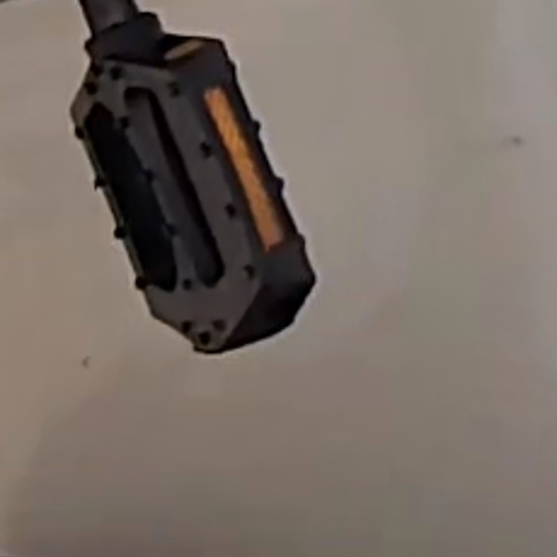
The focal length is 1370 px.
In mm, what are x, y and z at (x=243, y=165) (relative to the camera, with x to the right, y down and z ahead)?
(-9, -28, 342)

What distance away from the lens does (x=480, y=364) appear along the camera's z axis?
695 millimetres

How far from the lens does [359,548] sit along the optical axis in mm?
703

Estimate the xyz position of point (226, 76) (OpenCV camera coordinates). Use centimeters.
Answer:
(-1.3, -5.2, 34.8)

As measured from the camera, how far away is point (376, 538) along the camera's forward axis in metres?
0.702

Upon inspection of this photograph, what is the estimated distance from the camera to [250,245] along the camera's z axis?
34.1 cm

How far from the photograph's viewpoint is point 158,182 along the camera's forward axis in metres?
0.374

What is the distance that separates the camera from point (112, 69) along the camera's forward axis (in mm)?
369

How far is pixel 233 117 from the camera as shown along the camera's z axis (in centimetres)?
34.9

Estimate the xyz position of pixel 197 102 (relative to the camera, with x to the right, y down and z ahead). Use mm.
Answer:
(-20, -43, 337)

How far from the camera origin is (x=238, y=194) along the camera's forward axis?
33.8 cm

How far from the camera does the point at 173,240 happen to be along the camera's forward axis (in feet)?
1.243
